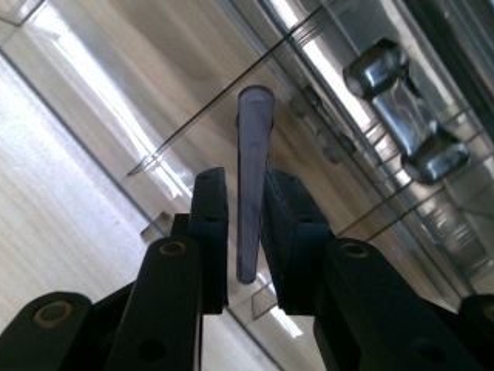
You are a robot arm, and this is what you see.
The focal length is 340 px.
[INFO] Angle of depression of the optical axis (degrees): 80
